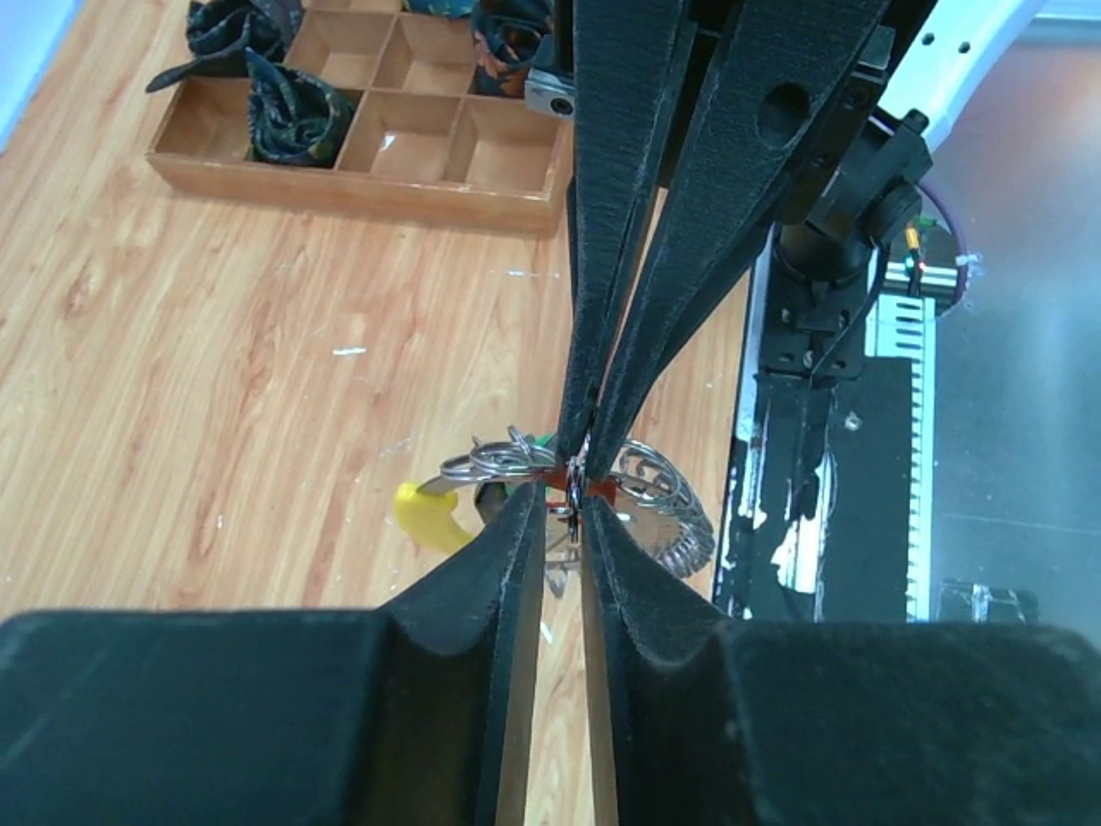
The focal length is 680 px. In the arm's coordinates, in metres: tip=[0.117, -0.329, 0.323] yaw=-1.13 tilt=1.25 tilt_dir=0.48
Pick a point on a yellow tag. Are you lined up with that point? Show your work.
Yellow tag: at (425, 520)
Spot straight below the gripper: (557, 502)
Error right in the picture ≈ -0.045 m
Error up in the picture ≈ 0.006 m, after correcting for the viewing angle (in raw pixels, the point is below the landing spot)
Picture right, in the arm's axes = (cos(yaw), sin(yaw)) = (cos(-1.13), sin(-1.13)) = (0.427, -0.904)
Picture up, in the arm's axes = (-sin(yaw), cos(yaw)) = (0.904, 0.427)
Move = error right * picture right + error up * picture up = -0.045 * (0.427, -0.904) + 0.006 * (0.904, 0.427) = (-0.014, 0.043) m
Target = tip + move = (0.117, -0.329) + (-0.014, 0.043) = (0.103, -0.286) m
Length of the move = sqrt((-0.014)^2 + 0.043^2) = 0.045 m
Lined up (within 0.02 m)? 0.045 >= 0.02, so no
